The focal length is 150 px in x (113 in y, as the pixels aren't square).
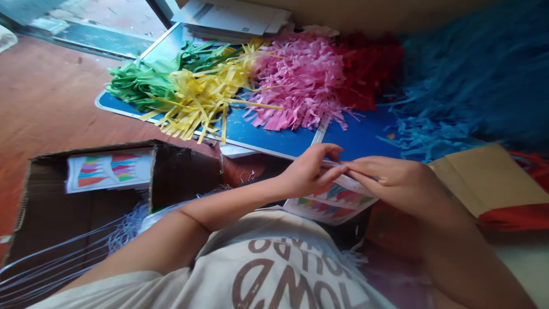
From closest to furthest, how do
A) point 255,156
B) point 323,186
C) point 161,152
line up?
1. point 323,186
2. point 161,152
3. point 255,156

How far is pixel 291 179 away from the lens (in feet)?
0.712

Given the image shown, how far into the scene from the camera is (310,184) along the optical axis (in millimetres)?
211

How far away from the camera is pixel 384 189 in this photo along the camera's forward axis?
0.587ft

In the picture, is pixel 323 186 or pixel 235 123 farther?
pixel 235 123

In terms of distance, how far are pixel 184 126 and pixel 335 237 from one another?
0.518 meters

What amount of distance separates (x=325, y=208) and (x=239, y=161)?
2.206 feet

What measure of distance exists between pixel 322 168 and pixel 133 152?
573 mm

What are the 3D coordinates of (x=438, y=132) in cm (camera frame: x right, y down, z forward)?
(42.4, -7.6, 34.4)

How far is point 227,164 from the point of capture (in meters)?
0.901

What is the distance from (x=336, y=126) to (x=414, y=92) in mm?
241

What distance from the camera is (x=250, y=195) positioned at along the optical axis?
0.247m

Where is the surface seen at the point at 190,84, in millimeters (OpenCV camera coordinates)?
(-201, -224, 361)

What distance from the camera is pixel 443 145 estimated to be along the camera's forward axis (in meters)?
0.332

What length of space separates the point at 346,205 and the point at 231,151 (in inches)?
27.74

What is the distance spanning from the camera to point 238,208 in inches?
10.21

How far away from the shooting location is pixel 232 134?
0.380m

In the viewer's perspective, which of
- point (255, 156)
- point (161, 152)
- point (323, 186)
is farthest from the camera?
point (255, 156)

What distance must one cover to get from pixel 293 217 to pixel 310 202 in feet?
0.303

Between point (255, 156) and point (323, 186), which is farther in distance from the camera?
point (255, 156)

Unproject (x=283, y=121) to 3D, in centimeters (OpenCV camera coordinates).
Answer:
(2.3, -11.3, 37.5)

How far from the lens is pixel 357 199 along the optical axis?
25.6 cm
